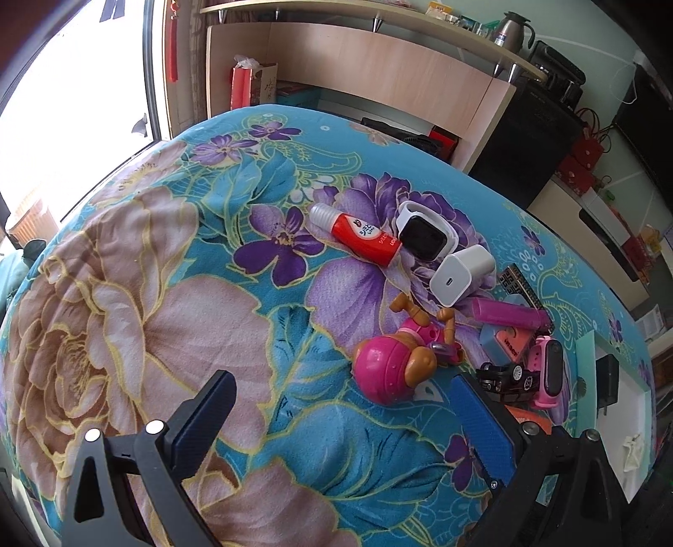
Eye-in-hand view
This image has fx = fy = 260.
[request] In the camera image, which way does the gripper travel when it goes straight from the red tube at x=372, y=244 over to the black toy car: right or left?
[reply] right
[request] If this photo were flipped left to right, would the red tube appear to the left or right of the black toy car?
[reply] right
